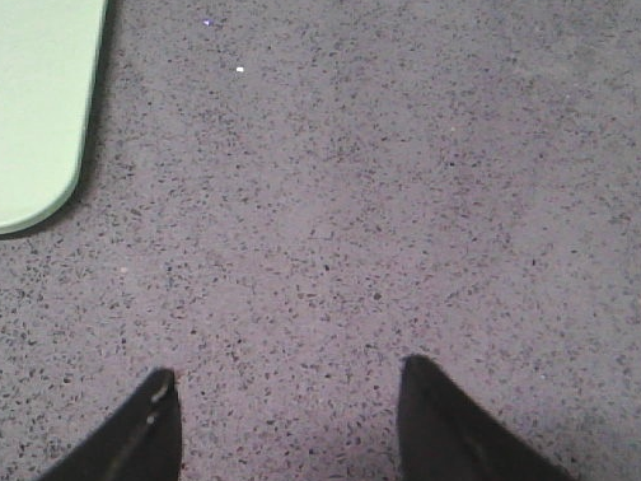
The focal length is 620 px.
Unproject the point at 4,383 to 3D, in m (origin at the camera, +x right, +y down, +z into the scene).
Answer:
(-0.132, 0.060, 0.257)

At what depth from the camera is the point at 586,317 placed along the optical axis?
277 millimetres

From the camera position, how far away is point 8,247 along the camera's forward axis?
0.966 ft

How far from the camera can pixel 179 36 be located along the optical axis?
0.38 meters

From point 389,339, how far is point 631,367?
0.10m

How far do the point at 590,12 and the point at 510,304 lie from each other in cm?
21.6

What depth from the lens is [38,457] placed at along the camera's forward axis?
0.790 ft

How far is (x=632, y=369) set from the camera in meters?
0.26

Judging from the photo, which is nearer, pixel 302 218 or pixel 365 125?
pixel 302 218

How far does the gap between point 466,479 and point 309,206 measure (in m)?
0.24

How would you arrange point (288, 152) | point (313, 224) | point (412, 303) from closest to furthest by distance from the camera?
1. point (412, 303)
2. point (313, 224)
3. point (288, 152)

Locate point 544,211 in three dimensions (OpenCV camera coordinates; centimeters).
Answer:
(10.7, -1.4, 30.8)

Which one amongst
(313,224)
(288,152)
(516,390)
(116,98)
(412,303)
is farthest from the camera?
(116,98)

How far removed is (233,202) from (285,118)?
2.47 inches

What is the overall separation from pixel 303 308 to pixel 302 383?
0.04m

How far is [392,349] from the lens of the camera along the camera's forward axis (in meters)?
0.27

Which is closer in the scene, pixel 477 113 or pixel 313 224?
pixel 313 224

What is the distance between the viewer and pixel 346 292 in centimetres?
28.3

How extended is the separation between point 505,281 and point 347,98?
0.14 meters

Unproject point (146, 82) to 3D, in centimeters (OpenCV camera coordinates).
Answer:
(-10.1, -9.2, 35.9)

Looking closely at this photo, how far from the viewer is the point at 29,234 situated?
0.980 feet

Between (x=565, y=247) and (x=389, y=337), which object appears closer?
(x=389, y=337)

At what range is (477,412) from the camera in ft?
0.30
